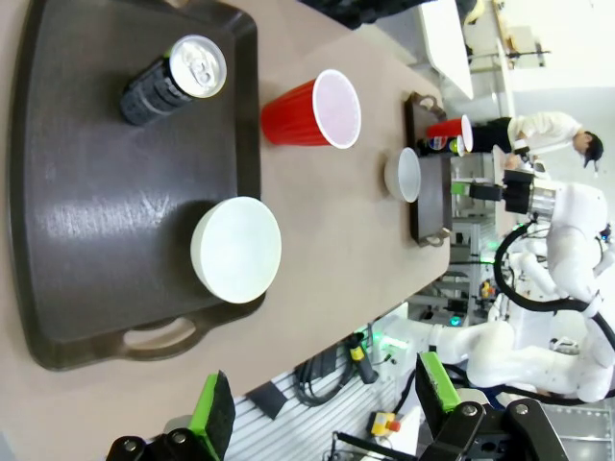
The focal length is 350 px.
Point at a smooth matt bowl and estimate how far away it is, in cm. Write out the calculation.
Position in the image: (235, 247)
Opposite edges: (235, 198), (235, 303)
Size in the image = 303 - 198 = 105 px
Real size ≈ 10.9 cm
Distance from the camera = focal length × real size / size in the image = 350 × 10.9 / 105 = 36.3 cm
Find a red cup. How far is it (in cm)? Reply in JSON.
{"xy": [310, 110], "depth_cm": 37.4}
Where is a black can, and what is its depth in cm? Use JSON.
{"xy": [188, 74], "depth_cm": 23.6}
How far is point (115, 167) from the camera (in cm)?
29.9
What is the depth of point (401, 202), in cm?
78.1
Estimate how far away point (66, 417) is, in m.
0.26
